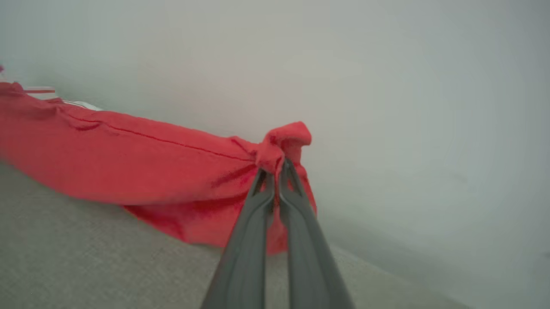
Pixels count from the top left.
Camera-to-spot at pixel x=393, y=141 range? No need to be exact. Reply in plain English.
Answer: In camera coordinates, the spot at pixel x=393, y=141 has a depth of 28 centimeters.
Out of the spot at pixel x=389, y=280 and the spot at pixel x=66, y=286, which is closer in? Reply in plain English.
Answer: When the spot at pixel x=389, y=280 and the spot at pixel x=66, y=286 are compared by distance to the camera, the closer is the spot at pixel x=66, y=286.
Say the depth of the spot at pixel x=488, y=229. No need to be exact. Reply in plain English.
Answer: The spot at pixel x=488, y=229 sits 29 centimeters from the camera.
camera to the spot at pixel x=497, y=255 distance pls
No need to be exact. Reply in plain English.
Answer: The spot at pixel x=497, y=255 sits 31 centimeters from the camera.
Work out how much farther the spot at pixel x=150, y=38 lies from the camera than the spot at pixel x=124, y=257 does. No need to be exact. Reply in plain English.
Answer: Compared with the spot at pixel x=124, y=257, the spot at pixel x=150, y=38 is farther from the lens by 15 centimeters.
